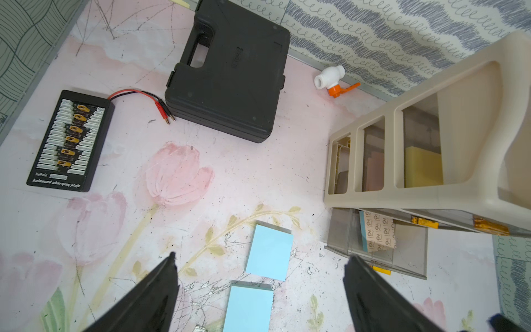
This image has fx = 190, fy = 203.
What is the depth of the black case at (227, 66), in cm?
34.6
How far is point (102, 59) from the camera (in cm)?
33.5
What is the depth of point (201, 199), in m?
0.335
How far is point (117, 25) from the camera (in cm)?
35.5
